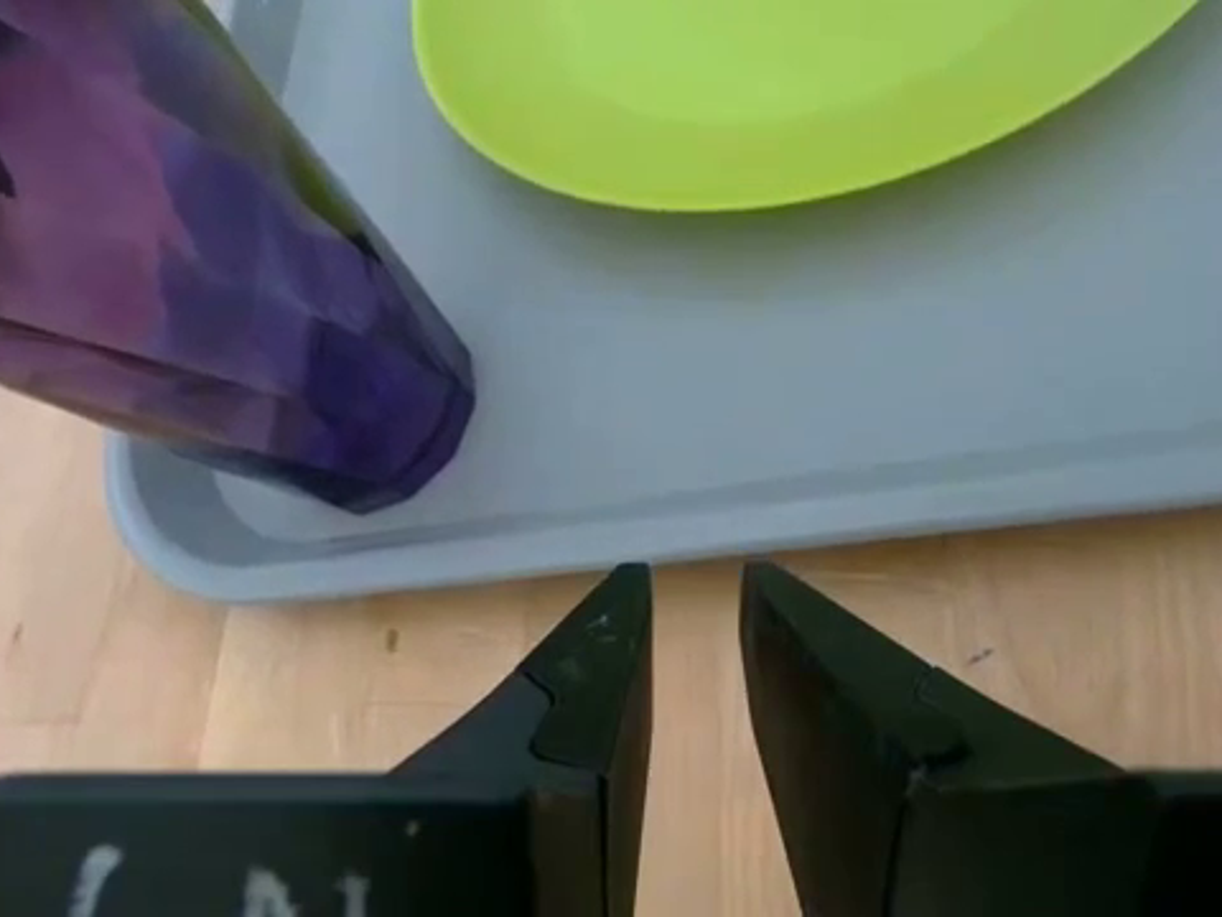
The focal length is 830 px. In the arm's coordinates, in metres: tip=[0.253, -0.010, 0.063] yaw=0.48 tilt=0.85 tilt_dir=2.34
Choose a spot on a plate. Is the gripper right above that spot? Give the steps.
Plate: pixel (653, 103)
Where the gripper would land: (780, 705)
Error right in the image ≈ -0.021 m
Error up in the image ≈ 0.169 m
Image right, in the arm's axes = (cos(yaw), sin(yaw)) = (cos(0.48), sin(0.48)) = (0.887, 0.462)
Image up, in the arm's axes = (-sin(yaw), cos(yaw)) = (-0.462, 0.887)
Move = error right × image right + error up × image up = -0.021 × (0.887, 0.462) + 0.169 × (-0.462, 0.887) = (-0.097, 0.140) m
New position = tip + move = (0.253, -0.010) + (-0.097, 0.140) = (0.156, 0.130) m
Length of the move = √((-0.097)² + 0.140²) = 0.170 m
Lined up (within 0.02 m)? 0.170 ≥ 0.02, so no
